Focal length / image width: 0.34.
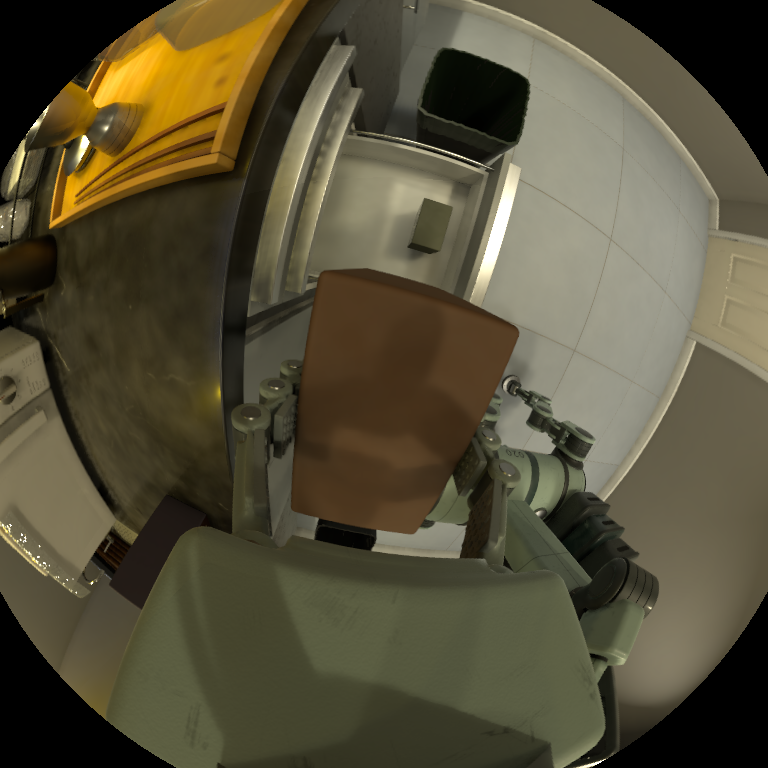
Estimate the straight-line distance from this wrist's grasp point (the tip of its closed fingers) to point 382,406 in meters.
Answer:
0.05

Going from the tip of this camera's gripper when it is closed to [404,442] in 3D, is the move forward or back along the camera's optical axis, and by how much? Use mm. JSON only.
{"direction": "back", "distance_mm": 45}

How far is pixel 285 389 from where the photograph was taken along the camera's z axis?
0.11 meters

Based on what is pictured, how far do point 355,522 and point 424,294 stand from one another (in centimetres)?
11.9

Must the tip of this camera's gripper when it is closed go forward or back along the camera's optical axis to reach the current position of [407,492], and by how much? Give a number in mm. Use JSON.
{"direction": "back", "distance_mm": 31}

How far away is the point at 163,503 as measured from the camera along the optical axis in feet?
0.81

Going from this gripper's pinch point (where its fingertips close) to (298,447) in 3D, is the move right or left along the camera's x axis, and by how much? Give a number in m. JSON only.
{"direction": "left", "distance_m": 0.036}

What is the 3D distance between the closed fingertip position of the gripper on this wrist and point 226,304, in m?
0.13

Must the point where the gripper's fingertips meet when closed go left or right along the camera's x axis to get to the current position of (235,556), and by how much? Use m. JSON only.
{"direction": "left", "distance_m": 0.023}

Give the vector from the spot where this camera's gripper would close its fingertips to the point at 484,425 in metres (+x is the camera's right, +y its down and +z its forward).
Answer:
(0.229, 0.087, 0.412)

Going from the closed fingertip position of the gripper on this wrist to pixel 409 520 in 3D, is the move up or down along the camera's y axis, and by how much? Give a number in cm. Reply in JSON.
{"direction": "down", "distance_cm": 6.6}

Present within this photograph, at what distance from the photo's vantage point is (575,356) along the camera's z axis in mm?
1044

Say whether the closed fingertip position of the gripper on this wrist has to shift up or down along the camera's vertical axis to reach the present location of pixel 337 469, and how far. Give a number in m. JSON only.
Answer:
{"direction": "down", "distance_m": 0.031}

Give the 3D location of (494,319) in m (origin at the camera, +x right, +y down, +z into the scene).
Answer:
(0.038, -0.022, 0.084)

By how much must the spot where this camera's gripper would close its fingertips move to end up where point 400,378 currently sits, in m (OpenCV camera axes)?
(0.007, -0.009, -0.057)

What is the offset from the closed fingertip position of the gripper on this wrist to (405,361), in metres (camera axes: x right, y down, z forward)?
(0.008, -0.015, -0.059)

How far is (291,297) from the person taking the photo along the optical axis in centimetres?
49.6

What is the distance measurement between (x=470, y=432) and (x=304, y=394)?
6.8 centimetres

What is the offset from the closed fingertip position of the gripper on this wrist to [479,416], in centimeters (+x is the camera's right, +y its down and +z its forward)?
(3.9, 0.6, -5.0)

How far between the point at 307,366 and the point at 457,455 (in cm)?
7.2
